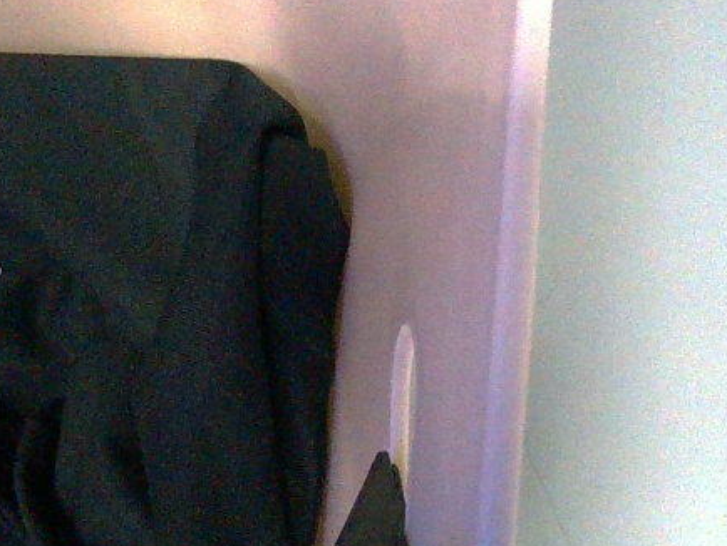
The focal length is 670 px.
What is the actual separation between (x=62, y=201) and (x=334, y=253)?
0.286 feet

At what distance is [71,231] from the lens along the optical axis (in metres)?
0.200

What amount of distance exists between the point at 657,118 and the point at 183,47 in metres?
0.255

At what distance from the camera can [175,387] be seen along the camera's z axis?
0.156 metres

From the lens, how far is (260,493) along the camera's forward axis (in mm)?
154

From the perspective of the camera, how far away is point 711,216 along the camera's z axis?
1.139 ft

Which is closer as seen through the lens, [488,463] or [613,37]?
[488,463]

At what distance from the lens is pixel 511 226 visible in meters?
0.063

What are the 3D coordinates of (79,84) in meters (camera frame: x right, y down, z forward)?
(-0.085, -0.056, 0.199)

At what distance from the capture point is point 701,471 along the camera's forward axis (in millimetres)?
326

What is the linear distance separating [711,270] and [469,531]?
1.064 ft

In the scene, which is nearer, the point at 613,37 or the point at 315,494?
the point at 315,494

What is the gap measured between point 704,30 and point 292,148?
0.283 meters

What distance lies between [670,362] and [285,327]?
238 millimetres

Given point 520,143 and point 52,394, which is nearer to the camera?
point 520,143

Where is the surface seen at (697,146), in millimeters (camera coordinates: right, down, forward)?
(170, -64, 352)

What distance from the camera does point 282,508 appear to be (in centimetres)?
15.6

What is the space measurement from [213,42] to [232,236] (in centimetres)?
6.3

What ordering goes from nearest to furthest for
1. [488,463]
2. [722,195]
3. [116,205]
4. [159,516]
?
[488,463]
[159,516]
[116,205]
[722,195]

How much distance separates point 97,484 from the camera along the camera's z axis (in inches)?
6.96

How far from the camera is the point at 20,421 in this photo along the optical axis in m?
0.223

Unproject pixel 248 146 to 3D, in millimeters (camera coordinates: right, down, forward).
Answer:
(-30, -33, 177)

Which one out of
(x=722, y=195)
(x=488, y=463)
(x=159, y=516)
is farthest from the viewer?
(x=722, y=195)
